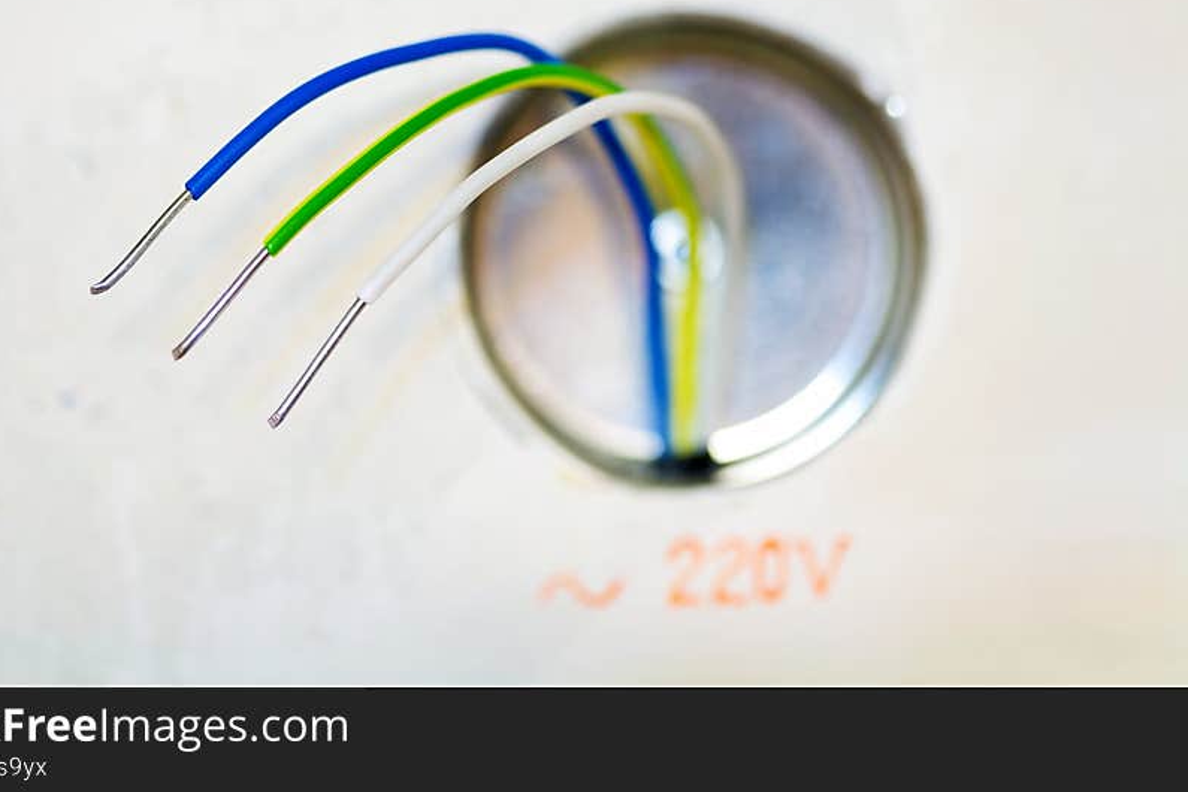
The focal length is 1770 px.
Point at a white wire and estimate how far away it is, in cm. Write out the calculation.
Position in the image: (502, 171)
Edges: (269, 417), (695, 108)
Size in the image = sqrt((695 - 269)^2 + (417 - 108)^2) = 526 px
True size ≈ 5.9 cm
Distance = focal length * true size / size in the image = 1770 * 5.9 / 526 = 19.9 cm
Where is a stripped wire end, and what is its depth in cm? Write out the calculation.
Position in the image: (317, 362)
Edges: (271, 426), (362, 301)
Size in the image = sqrt((362 - 271)^2 + (426 - 301)^2) = 155 px
True size ≈ 1.7 cm
Distance = focal length * true size / size in the image = 1770 * 1.7 / 155 = 19.4 cm
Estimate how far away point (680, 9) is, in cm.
22.3
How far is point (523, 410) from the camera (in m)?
0.226
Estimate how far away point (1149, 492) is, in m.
0.228
